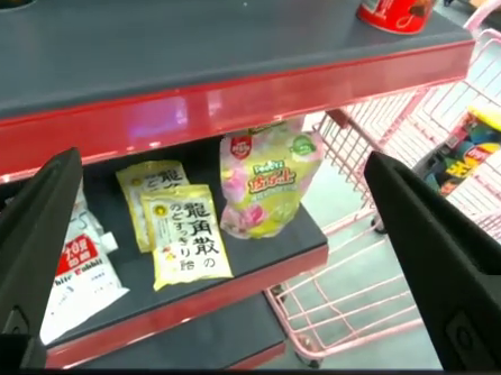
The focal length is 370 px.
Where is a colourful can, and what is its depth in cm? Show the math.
Location: (486, 127)
Opposite edges: (452, 133), (482, 163)
Size in the image = √((482 - 452)² + (163 - 133)²) = 42 px
Real size ≈ 5.9 cm
Depth = focal length · real size / size in the image = 370 · 5.9 / 42 = 52.0 cm
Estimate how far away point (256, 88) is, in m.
0.290
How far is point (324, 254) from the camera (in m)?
0.691
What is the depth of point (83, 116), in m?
0.246
